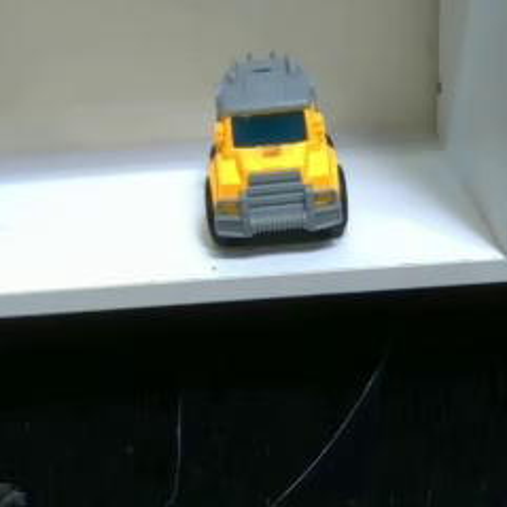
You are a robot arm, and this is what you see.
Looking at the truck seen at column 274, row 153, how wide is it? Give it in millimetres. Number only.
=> 57
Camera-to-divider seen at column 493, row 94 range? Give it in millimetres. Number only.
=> 306
